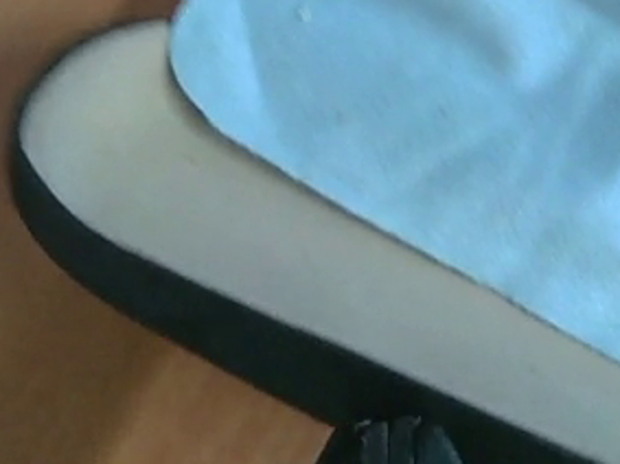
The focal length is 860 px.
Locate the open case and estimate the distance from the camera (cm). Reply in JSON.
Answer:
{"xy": [189, 305], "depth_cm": 9.4}

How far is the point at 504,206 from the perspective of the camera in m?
0.140

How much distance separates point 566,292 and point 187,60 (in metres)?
0.072

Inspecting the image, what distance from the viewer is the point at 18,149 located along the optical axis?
10.0 cm

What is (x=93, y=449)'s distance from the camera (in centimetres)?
13.6

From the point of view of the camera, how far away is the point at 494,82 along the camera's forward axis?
13.6 cm

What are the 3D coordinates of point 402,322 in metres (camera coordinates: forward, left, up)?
(0.123, -0.013, -0.013)

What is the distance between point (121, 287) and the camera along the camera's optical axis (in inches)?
3.74

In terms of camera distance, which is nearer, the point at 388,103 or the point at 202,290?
the point at 202,290

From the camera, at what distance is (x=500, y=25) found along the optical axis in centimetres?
13.3

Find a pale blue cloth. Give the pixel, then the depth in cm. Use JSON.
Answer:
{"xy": [599, 228], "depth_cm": 14.0}

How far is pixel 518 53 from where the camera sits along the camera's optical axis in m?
0.135

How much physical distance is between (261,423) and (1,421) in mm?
39

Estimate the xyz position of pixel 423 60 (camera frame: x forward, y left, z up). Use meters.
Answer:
(0.135, -0.018, 0.028)

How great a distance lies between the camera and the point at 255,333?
0.308 ft

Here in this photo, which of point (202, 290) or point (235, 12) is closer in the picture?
point (202, 290)

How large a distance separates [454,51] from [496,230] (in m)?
0.030

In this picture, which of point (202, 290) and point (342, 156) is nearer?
point (202, 290)

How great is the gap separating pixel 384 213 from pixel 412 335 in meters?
0.025
